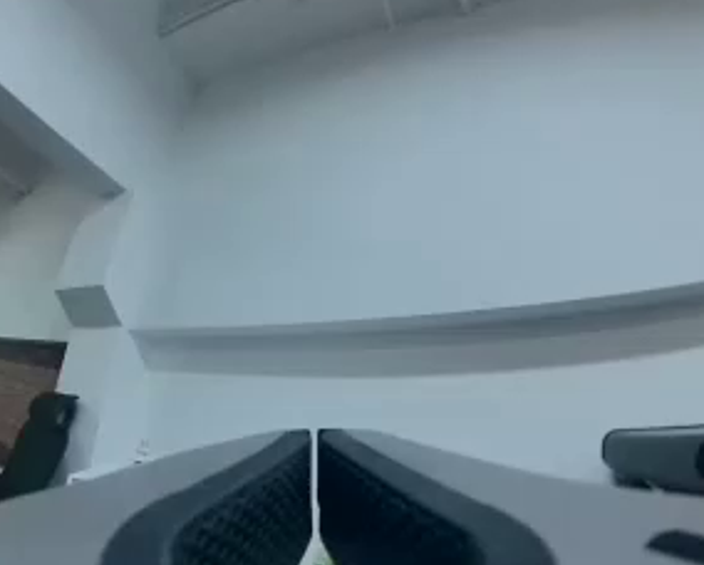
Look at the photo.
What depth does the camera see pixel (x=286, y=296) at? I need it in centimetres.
125.4 cm
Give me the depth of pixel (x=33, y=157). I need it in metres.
2.527 m
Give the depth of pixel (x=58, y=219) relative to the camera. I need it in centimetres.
212.9 cm
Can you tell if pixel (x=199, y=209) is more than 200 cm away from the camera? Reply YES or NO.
NO
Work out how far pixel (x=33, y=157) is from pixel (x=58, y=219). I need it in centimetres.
111.3 cm
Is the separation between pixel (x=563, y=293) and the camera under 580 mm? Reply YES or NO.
NO
